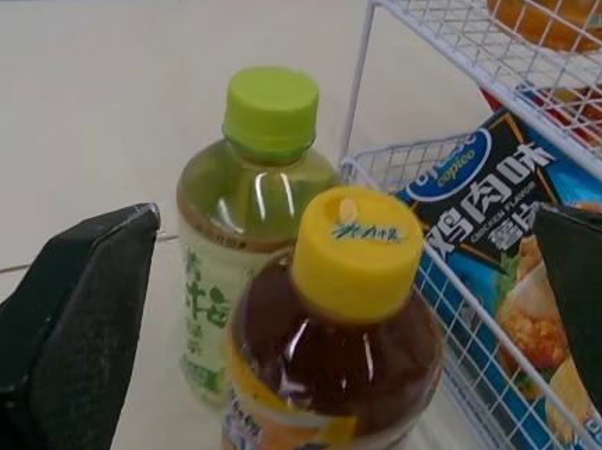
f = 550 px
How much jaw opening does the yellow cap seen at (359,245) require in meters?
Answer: 0.028
